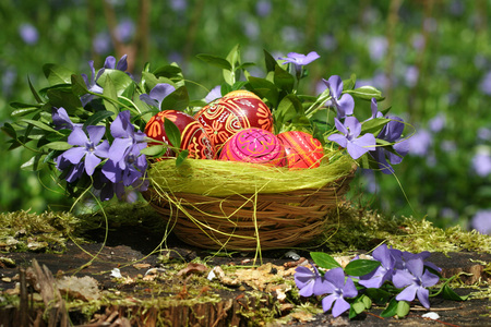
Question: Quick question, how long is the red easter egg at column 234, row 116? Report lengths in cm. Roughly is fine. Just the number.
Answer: 5

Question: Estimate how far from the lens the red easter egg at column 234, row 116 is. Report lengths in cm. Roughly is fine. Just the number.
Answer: 61

